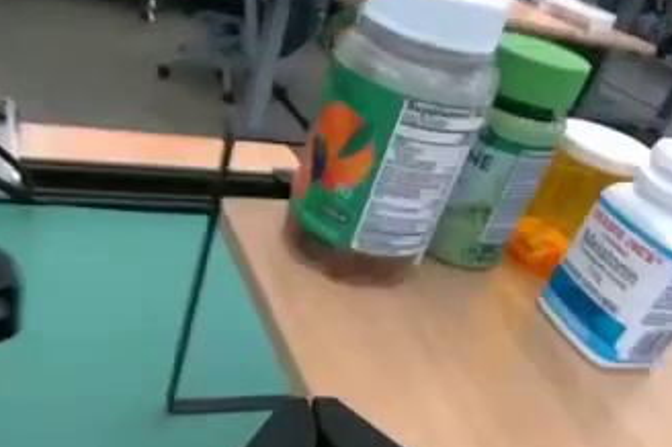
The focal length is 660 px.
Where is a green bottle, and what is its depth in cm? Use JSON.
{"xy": [541, 68], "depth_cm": 25.5}
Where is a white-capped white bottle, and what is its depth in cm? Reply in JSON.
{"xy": [656, 253], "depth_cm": 23.7}
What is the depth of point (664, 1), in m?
3.125
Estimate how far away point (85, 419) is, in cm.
37.6
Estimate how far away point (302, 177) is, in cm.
27.1
